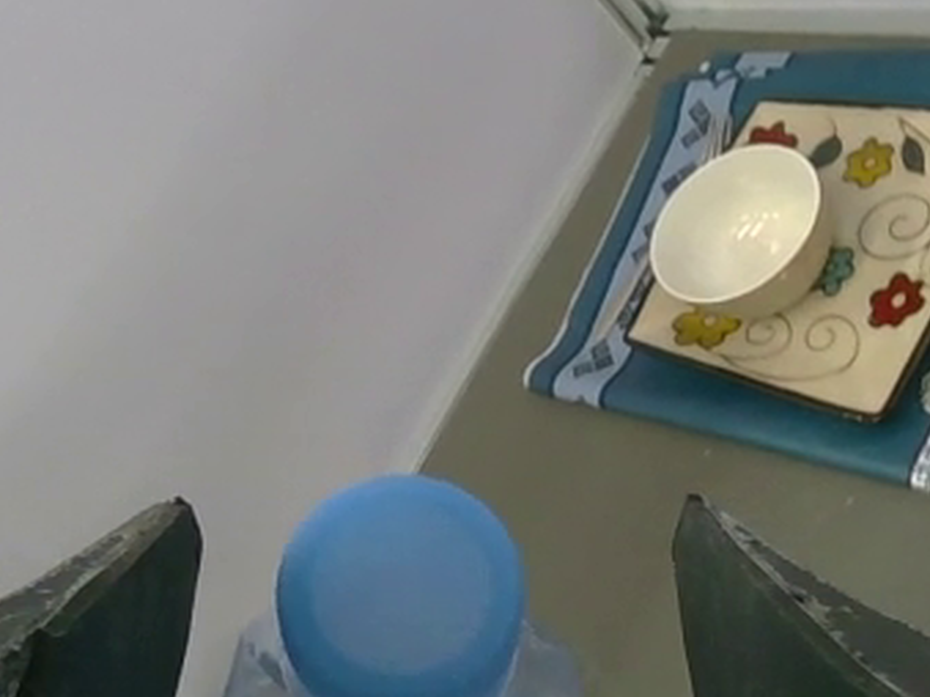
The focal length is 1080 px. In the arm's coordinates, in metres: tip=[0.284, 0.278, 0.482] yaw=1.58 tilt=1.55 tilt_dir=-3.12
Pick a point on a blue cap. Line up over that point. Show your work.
Blue cap: at (399, 588)
Going straight down, the gripper lands at: (436, 522)
Gap right in the picture ~ -0.001 m
Gap up in the picture ~ -0.012 m
Picture right, in the arm's axes = (cos(yaw), sin(yaw)) = (cos(1.58), sin(1.58)) = (-0.009, 1.000)
Picture up, in the arm's axes = (-sin(yaw), cos(yaw)) = (-1.000, -0.009)
Move = gap right * picture right + gap up * picture up = -0.001 * (-0.009, 1.000) + (-0.012) * (-1.000, -0.009) = (0.012, -0.001) m
New position = tip + move = (0.284, 0.278) + (0.012, -0.001) = (0.296, 0.277) m
Length of the move = sqrt(0.012**2 + (-0.001)**2) = 0.012 m
Lined up to begin with (within 0.02 m)? 0.012 < 0.02, so yes
